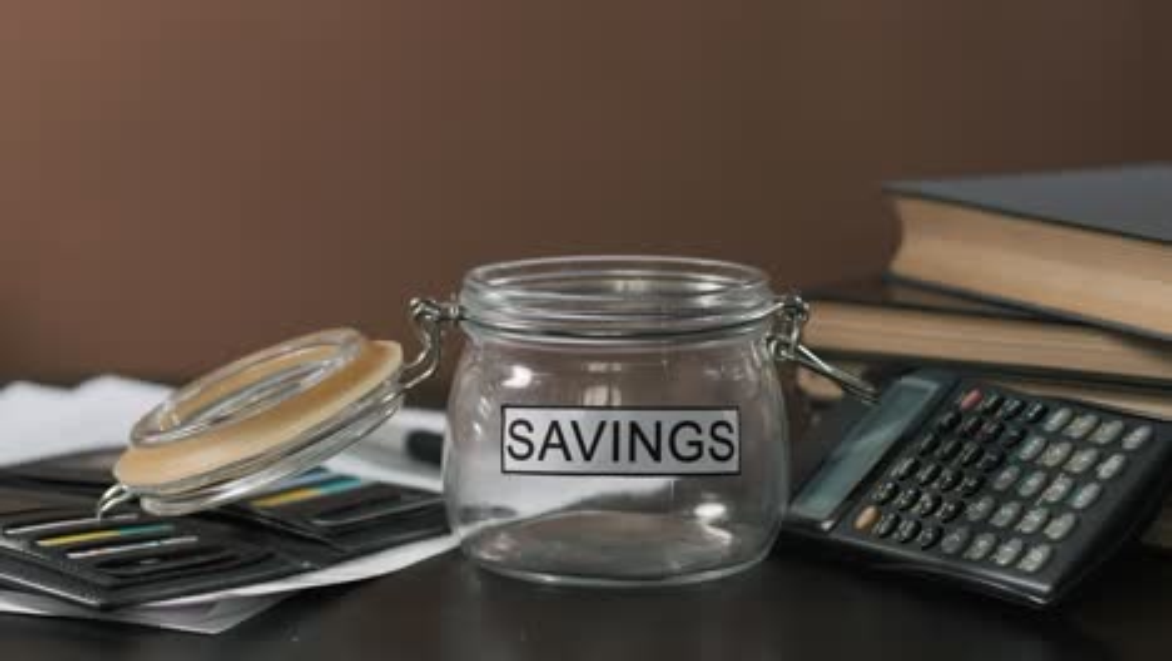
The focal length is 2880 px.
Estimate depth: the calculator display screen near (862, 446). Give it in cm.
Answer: 89.6 centimetres
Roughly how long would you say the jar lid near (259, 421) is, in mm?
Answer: 100 millimetres
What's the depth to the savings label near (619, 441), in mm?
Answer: 832 millimetres
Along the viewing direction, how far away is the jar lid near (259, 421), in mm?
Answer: 850 millimetres
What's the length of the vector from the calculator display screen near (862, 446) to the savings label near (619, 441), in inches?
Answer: 3.9 inches
